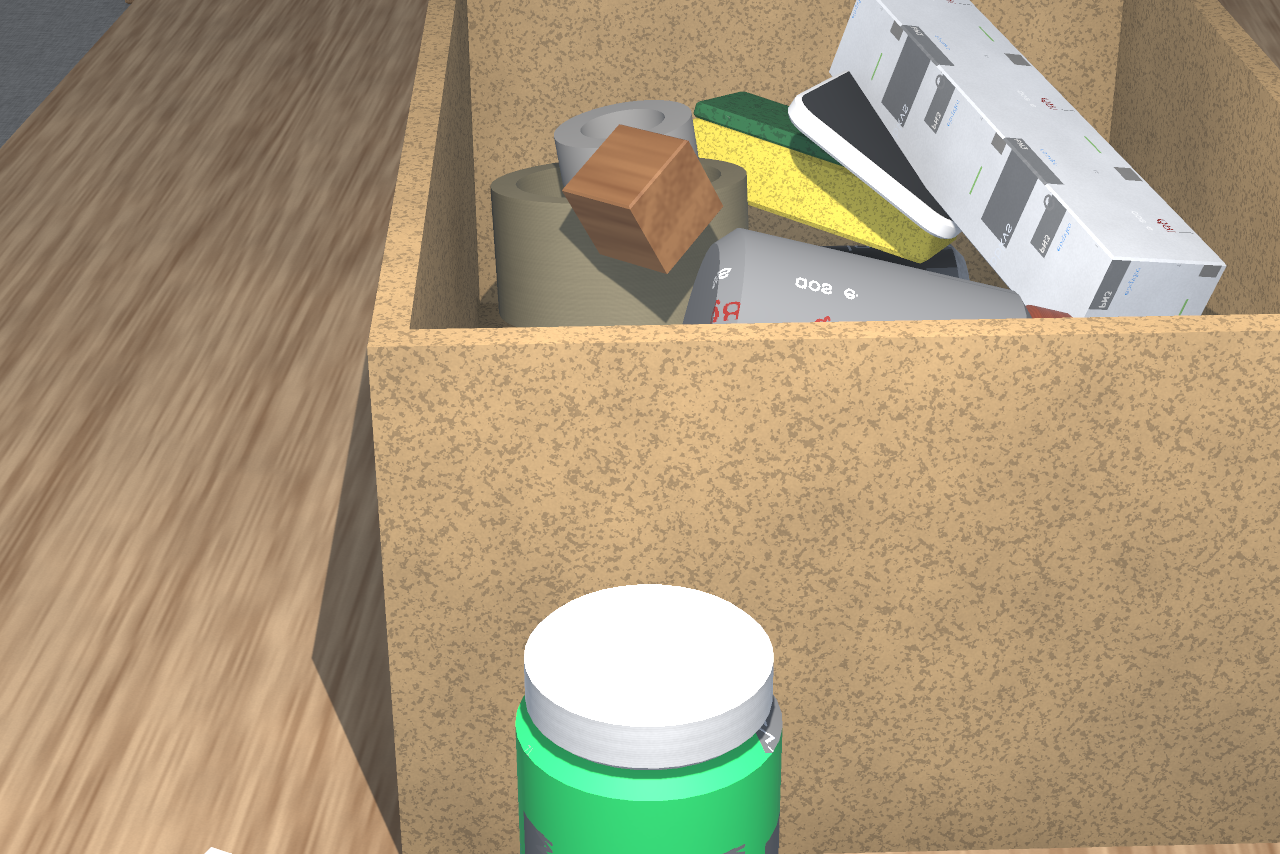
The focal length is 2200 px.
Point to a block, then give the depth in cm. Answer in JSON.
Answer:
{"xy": [643, 198], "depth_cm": 71.7}

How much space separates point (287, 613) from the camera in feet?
2.531

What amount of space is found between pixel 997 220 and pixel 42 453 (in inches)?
15.36

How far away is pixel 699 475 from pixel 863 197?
27.2cm

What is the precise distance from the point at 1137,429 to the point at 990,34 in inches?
10.90

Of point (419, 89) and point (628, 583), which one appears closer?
point (628, 583)

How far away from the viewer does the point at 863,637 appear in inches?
24.33

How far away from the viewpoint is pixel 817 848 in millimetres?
653

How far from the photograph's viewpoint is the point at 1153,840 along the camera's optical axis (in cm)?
65.5

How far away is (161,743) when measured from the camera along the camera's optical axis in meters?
0.704

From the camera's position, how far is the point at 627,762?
1.568 ft

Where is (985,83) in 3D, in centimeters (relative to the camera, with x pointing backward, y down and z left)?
(-78.3, -12.3, -12.3)

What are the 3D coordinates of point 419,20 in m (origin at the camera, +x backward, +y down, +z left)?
(-1.375, -0.255, 0.138)

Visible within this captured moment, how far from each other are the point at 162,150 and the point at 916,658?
0.681 metres

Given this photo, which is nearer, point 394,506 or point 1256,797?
point 394,506

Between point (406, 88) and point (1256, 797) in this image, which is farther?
point (406, 88)

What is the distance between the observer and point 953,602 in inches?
24.16

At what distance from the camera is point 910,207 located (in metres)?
0.780
